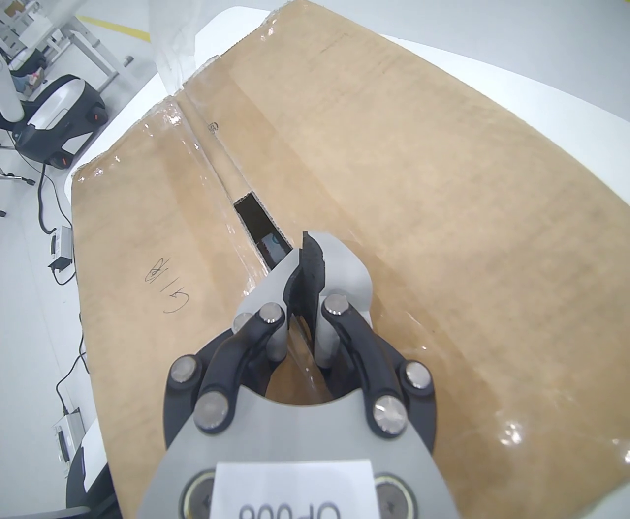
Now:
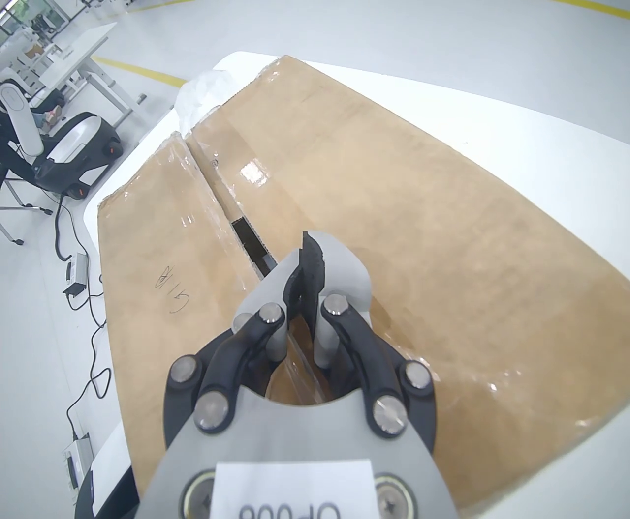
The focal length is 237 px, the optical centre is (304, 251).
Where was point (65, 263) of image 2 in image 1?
[49, 236]
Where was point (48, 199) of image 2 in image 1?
[30, 169]
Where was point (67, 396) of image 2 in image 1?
[56, 372]
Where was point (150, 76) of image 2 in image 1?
[138, 37]
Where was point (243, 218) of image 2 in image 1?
[250, 194]
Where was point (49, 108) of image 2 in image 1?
[31, 71]
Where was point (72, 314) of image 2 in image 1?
[58, 289]
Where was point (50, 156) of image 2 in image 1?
[31, 122]
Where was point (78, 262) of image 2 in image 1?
[63, 235]
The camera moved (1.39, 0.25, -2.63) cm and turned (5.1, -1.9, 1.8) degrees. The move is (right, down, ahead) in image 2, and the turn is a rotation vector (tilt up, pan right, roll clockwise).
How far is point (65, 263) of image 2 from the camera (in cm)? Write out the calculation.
In image 1: (49, 236)
Lens distortion: too large to triangulate
Estimated depth ≈ 156.9 cm
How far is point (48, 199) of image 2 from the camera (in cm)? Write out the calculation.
In image 1: (30, 169)
Lens distortion: too large to triangulate
Estimated depth ≈ 200.4 cm
